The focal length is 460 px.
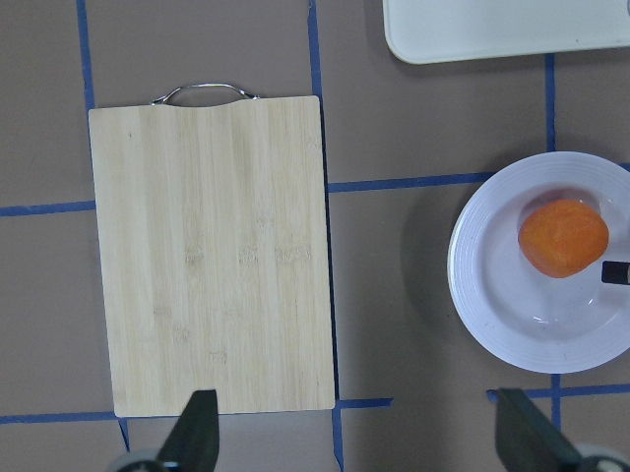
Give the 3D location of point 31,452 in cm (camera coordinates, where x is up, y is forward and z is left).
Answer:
(-24.6, 51.8, 32.6)

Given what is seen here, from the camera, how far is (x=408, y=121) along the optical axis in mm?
475

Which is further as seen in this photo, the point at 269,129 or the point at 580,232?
the point at 269,129

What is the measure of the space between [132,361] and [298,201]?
25.2 centimetres

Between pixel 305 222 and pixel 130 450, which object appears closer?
pixel 305 222

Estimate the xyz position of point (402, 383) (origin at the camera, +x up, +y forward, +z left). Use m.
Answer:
(-0.160, 0.500, -0.093)

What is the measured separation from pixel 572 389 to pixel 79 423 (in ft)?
1.802

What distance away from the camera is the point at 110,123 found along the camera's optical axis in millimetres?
471

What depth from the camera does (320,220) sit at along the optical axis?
0.479 m

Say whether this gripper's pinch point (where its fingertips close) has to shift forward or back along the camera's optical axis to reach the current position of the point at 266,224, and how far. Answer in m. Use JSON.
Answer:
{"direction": "forward", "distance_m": 0.320}

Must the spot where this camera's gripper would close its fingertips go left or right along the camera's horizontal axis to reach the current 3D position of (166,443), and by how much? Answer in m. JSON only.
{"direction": "left", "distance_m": 0.050}

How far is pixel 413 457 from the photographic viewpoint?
507 millimetres

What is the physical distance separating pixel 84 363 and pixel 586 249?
527 mm

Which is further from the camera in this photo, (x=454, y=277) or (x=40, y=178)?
(x=40, y=178)

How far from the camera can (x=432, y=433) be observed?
0.505 metres

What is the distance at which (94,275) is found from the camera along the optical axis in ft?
1.631

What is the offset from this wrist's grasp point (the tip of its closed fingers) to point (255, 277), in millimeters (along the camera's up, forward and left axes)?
(15, 325, 79)

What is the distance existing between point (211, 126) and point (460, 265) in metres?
0.291

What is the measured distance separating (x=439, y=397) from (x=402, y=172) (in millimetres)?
250

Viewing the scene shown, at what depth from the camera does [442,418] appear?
1.651 feet

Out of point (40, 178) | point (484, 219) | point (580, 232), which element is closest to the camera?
point (580, 232)

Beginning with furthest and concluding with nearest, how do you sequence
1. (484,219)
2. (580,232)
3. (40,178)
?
(40,178) > (484,219) > (580,232)

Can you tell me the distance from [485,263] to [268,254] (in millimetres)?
226

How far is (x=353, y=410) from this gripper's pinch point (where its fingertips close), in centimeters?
37.0

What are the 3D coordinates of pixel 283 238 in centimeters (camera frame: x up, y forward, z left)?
(-0.1, 48.1, 3.5)

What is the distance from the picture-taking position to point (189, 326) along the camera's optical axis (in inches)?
19.38

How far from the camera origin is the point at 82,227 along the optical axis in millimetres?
493
